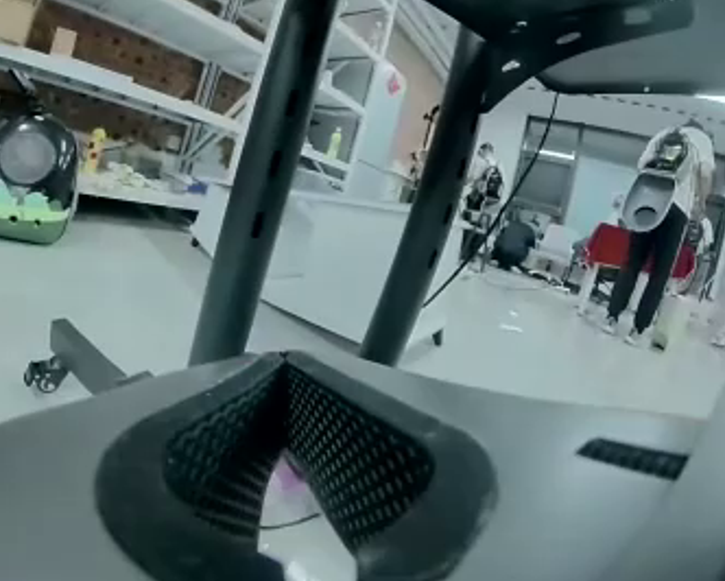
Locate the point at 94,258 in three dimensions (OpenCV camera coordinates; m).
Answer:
(-0.822, -0.055, 0.820)

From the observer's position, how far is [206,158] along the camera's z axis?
6.214 feet

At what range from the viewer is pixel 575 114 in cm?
483.8

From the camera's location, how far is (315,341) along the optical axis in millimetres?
938

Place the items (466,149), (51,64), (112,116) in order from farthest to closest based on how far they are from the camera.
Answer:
(112,116) > (51,64) > (466,149)

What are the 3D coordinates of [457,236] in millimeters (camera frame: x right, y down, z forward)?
(322, -170, 1125)

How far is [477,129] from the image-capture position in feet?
1.102

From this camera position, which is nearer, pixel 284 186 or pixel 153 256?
pixel 284 186

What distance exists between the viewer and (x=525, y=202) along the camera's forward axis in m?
5.590

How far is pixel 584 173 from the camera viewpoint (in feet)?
16.713

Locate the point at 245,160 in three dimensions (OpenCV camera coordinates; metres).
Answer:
(-0.089, -0.100, 0.231)

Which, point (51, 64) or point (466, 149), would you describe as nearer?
point (466, 149)

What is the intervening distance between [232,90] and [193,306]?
1791mm

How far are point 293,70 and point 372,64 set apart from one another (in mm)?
2491

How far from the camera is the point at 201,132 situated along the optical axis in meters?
1.656

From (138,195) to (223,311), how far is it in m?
1.257

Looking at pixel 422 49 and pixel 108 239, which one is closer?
pixel 108 239

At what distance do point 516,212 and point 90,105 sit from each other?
6.154 metres

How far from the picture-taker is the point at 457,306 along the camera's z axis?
1896 mm

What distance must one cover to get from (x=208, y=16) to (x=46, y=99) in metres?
0.993

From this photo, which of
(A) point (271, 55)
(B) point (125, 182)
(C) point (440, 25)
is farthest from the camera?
(C) point (440, 25)

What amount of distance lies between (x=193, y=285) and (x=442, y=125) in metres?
0.906

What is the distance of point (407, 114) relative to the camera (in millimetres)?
4021
